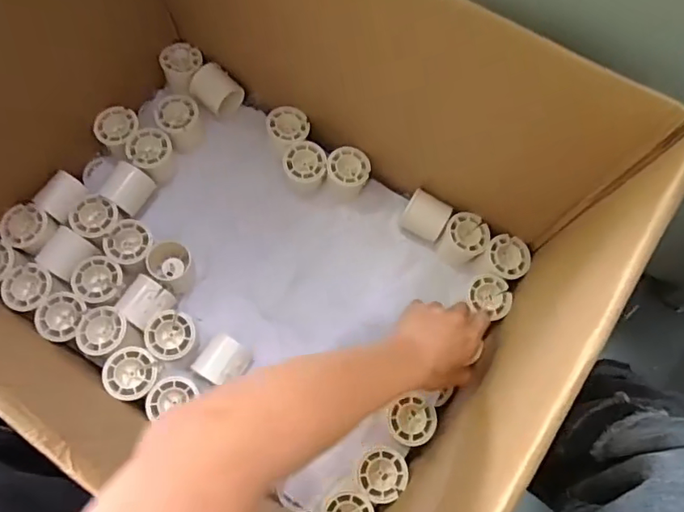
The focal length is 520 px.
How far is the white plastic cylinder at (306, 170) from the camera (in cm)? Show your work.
Edges: (304, 140), (304, 194)
Physical size ≈ 7.1 cm
Apparent size = 194 - 140 = 54 px
Distance = focal length * physical size / apparent size = 520 * 7.1 / 54 = 68.4 cm
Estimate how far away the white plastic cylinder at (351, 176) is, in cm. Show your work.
Edges: (348, 146), (348, 200)
Physical size ≈ 7.2 cm
Apparent size = 200 - 146 = 54 px
Distance = focal length * physical size / apparent size = 520 * 7.2 / 54 = 69.3 cm
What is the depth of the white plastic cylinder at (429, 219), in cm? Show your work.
Edges: (406, 206), (444, 227)
Physical size ≈ 5.7 cm
Apparent size = sqrt((444 - 406)^2 + (227 - 206)^2) = 43 px
Distance = focal length * physical size / apparent size = 520 * 5.7 / 43 = 68.9 cm
